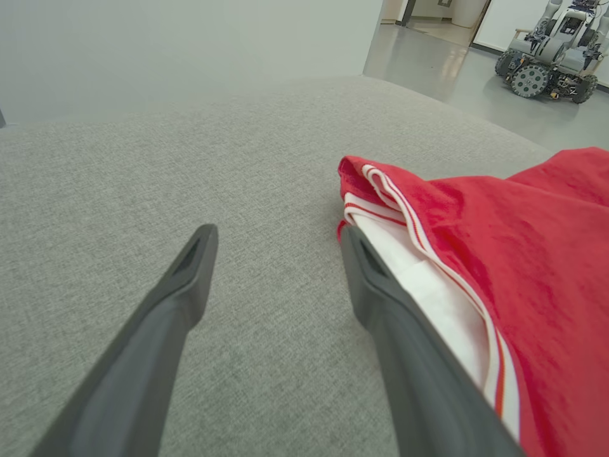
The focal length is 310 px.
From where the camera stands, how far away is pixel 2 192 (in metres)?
0.17

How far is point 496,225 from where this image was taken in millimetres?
196

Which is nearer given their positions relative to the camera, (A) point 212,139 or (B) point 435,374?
(B) point 435,374

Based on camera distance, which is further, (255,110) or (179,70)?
(179,70)

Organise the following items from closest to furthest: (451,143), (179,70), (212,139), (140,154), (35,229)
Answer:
1. (35,229)
2. (140,154)
3. (212,139)
4. (451,143)
5. (179,70)

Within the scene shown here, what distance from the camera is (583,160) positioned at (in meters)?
0.23

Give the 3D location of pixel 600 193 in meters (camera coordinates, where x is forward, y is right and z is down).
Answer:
(0.218, 0.196, -0.023)

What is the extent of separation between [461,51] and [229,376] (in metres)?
3.79

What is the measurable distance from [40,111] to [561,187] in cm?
69.7

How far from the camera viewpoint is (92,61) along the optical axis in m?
0.48

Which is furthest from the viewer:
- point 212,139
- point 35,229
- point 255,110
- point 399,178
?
point 255,110

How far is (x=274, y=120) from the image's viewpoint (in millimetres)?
318

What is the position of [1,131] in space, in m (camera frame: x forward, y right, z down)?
(0.237, -0.268, -0.086)

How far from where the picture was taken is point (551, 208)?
201 mm

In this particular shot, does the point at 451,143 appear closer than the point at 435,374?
No

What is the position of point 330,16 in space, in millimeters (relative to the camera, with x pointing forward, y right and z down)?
(791, 67, -549)

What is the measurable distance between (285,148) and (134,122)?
14.5cm

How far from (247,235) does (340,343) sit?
0.262ft

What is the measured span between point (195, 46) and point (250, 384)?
667 mm

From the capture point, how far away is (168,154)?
9.16 inches

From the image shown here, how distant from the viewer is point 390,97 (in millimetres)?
469

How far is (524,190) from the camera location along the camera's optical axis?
0.21 metres

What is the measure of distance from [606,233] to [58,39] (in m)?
0.69
